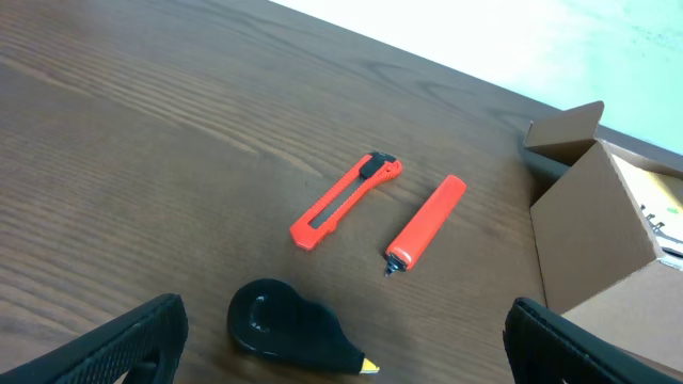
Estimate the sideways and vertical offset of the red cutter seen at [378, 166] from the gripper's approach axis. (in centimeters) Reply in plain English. Aligning the claw with the red cutter seen at [378, 166] in the gripper's frame takes 3.2 cm to the right and 5.0 cm down.
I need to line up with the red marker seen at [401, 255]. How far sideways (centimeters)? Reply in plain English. The lateral shift required before the jaws line up with the red marker seen at [401, 255] is 4.2 cm to the right.
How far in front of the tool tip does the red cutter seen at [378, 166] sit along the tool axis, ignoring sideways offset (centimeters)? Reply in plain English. The red cutter seen at [378, 166] lies ahead of the gripper tips, along the gripper axis, by 23.3 cm.
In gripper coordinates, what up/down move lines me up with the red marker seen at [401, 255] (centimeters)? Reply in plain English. For the arm to point straight at the red marker seen at [401, 255], its up/down shift in the gripper's frame is 8.0 cm down.
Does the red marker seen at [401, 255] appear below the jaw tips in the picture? No.
